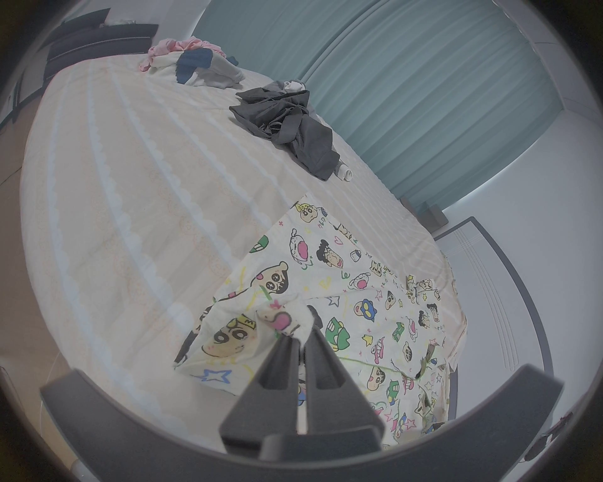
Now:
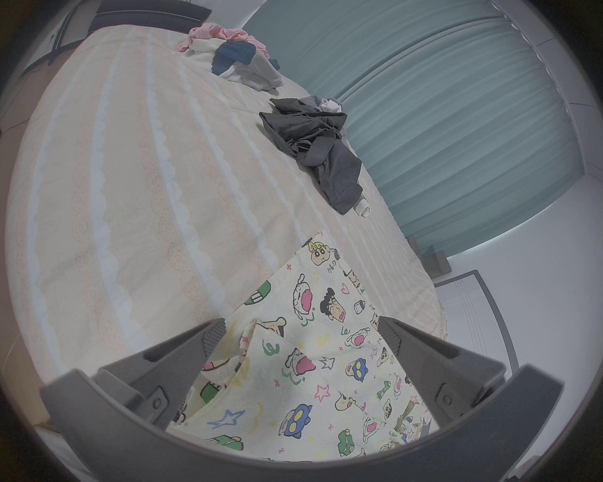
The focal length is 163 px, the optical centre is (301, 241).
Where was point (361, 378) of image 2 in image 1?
[371, 318]
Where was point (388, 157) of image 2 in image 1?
[363, 123]
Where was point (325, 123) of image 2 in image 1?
[290, 102]
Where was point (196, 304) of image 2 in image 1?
[209, 258]
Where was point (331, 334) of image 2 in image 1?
[332, 278]
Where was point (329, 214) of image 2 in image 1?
[311, 181]
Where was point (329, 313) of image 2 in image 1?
[326, 260]
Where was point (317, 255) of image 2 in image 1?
[306, 214]
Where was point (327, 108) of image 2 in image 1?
[291, 89]
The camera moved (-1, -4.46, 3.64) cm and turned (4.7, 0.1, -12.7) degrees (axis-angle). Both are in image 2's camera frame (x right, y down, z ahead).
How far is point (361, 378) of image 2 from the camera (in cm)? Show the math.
Match in image 1: (371, 318)
Lens distortion: too large to triangulate
Depth by eye ≈ 20.7 cm
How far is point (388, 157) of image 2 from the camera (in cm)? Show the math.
Match in image 1: (363, 123)
Lens distortion: too large to triangulate
Depth by eye ≈ 114.7 cm
